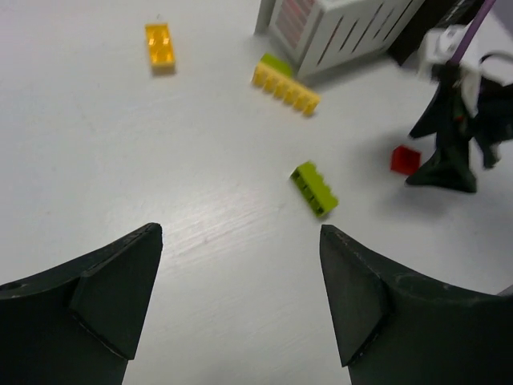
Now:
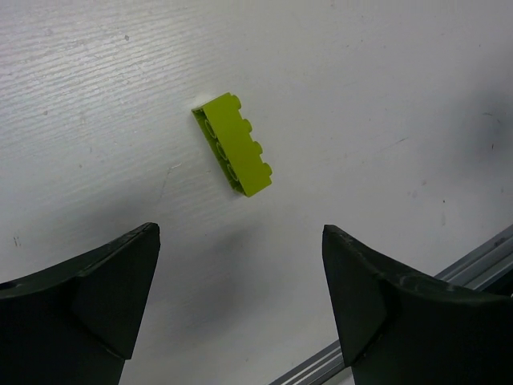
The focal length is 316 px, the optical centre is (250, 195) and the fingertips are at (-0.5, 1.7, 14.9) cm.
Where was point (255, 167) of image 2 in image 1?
[328, 198]
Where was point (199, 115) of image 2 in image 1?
[295, 176]
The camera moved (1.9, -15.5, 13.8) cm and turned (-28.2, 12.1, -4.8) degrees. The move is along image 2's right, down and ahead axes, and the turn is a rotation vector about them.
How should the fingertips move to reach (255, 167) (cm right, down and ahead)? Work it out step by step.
Same point in image 1: (328, 198)
Lens distortion: small
Corrected for the turn = (328, 198) rotated by (28.2, -12.1, 4.8) degrees = (270, 36)
Parallax in y = 36 − 167 = -131 px
Pixels from centre = 36 − 195 = -159 px
Depth = (focal length × move down − pixels from centre × move ahead) ÷ parallax = (316 × (-15.5) − (-159) × 13.8) ÷ (-131) = (-4898 − (-2194.2)) ÷ (-131) = -2703.8 ÷ (-131) = 20.6 cm
Right of the camera = (x − centre x) × depth ÷ focal length = (255 − 250) × 20.6 ÷ 316 = 0.3 cm
Down from the camera = (y − centre y) × depth ÷ focal length = (167 − 195) × 20.6 ÷ 316 = -1.8 cm
Offset = (right, down, depth) − fingertips = (0.3, -1.8, 20.6) − (-0.5, 1.7, 14.9) = (0.8, -3.5, 5.7) cm
Between the fingers? no
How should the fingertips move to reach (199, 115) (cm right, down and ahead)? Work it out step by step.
Same point in image 1: (295, 176)
Lens distortion: small
Corrected for the turn = (295, 176) rotated by (28.2, -12.1, 4.8) degrees = (237, 3)
Parallax in y = 3 − 115 = -112 px
Pixels from centre = 3 − 195 = -192 px
Depth = (focal length × move down − pixels from centre × move ahead) ÷ parallax = (316 × (-15.5) − (-192) × 13.8) ÷ (-112) = (-4898 − (-2649.6)) ÷ (-112) = -2248.4 ÷ (-112) = 20.1 cm
Right of the camera = (x − centre x) × depth ÷ focal length = (199 − 250) × 20.1 ÷ 316 = -3.2 cm
Down from the camera = (y − centre y) × depth ÷ focal length = (115 − 195) × 20.1 ÷ 316 = -5.1 cm
Offset = (right, down, depth) − fingertips = (-3.2, -5.1, 20.1) − (-0.5, 1.7, 14.9) = (-2.7, -6.8, 5.2) cm
Between the fingers? no
